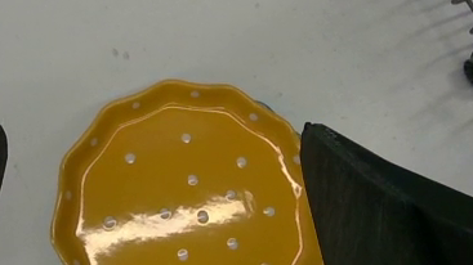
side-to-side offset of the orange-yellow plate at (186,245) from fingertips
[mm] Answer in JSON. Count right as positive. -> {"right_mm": 16}
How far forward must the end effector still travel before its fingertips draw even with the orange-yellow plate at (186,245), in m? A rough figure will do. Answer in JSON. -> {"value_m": 0.05}
